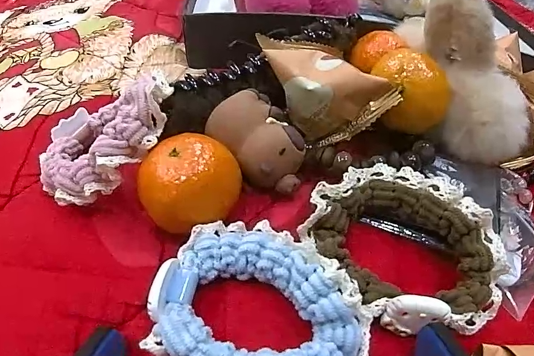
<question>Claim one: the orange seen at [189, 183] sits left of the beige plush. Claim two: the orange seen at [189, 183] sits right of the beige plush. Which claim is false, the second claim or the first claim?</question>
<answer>the second claim</answer>
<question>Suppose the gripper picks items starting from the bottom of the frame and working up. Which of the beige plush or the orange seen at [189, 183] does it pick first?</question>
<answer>the orange</answer>
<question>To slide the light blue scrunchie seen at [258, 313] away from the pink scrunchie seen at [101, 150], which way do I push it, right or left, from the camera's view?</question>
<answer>right</answer>
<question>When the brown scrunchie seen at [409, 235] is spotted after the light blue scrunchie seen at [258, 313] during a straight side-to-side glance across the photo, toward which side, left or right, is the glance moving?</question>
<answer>right</answer>
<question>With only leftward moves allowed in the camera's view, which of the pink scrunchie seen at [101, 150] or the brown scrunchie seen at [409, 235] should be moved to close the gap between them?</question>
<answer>the brown scrunchie</answer>
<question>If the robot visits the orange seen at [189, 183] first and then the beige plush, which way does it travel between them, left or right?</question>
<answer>right</answer>
